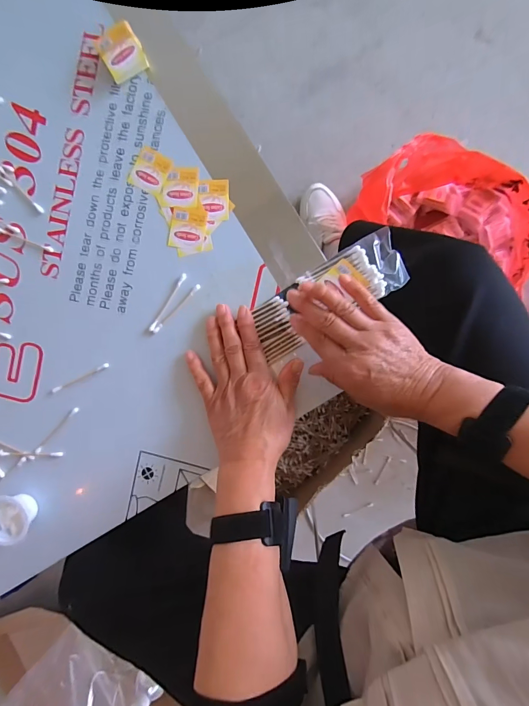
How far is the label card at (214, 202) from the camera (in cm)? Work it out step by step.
Endpoints: (214, 179), (214, 220)
Physical span ≈ 4.4 cm
Span in pixels = 220 − 179 = 41 px
Focal length ≈ 360 px
Depth = focal length × physical span ÷ span in pixels = 360 × 4.4 ÷ 41 = 38.6 cm
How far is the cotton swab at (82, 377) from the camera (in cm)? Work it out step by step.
Endpoints: (49, 394), (109, 365)
Physical span ≈ 7.6 cm
Span in pixels = √((109 − 49)² + (394 − 365)²) = 67 px
Depth = focal length × physical span ÷ span in pixels = 360 × 7.6 ÷ 67 = 40.8 cm
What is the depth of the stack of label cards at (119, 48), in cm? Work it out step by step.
Endpoints: (108, 27), (137, 76)
Physical span ≈ 5.9 cm
Span in pixels = √((137 − 108)² + (76 − 27)²) = 57 px
Depth = focal length × physical span ÷ span in pixels = 360 × 5.9 ÷ 57 = 37.3 cm
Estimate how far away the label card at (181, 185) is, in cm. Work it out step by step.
Endpoints: (179, 167), (179, 207)
Physical span ≈ 4.3 cm
Span in pixels = 207 − 167 = 40 px
Depth = focal length × physical span ÷ span in pixels = 360 × 4.3 ÷ 40 = 38.7 cm
